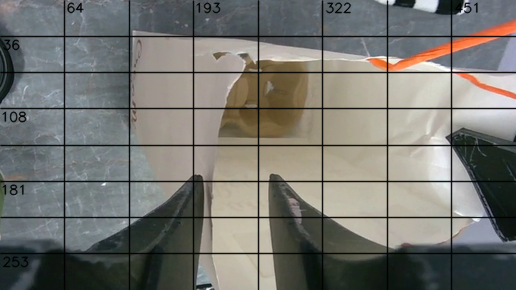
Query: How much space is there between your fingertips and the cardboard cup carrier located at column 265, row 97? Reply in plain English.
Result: Around 272 millimetres to the cardboard cup carrier located at column 265, row 97.
